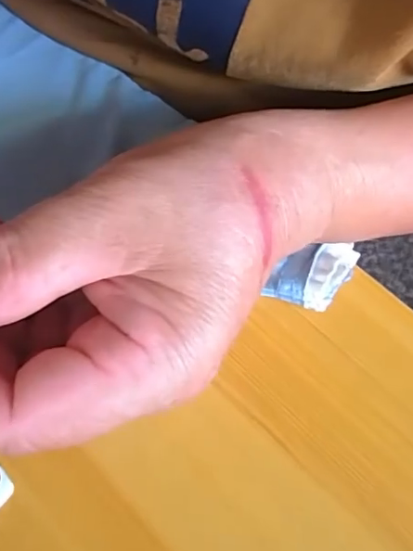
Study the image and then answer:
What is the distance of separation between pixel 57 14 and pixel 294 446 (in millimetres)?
205

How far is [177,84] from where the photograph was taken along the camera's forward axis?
0.769 ft

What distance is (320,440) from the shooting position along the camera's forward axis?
0.605ft

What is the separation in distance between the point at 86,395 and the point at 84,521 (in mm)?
72

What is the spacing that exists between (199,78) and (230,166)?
0.376 ft

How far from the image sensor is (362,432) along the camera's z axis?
0.19 metres

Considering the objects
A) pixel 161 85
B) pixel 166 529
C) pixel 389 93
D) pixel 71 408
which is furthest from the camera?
pixel 161 85

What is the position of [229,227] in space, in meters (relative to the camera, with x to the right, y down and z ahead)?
(0.005, -0.012, 0.133)

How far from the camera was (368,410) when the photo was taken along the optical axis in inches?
7.54

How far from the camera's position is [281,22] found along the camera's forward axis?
162mm

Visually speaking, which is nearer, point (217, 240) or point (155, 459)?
point (217, 240)

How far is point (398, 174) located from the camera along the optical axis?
172 millimetres

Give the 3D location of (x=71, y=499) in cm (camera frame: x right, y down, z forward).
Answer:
(-4.3, 7.1, 16.8)

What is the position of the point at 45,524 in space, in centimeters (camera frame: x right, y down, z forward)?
(-5.1, 7.7, 16.4)

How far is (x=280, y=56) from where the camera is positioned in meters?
0.17

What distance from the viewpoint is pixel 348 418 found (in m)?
0.19

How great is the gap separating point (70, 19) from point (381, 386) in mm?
199

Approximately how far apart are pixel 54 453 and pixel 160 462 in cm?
3.5

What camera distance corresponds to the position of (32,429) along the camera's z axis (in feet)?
0.38

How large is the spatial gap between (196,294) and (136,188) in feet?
0.10

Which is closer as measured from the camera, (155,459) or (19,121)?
(155,459)

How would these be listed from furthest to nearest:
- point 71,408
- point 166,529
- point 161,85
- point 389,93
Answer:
point 161,85 > point 389,93 > point 166,529 > point 71,408

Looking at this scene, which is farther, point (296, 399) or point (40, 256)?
point (296, 399)
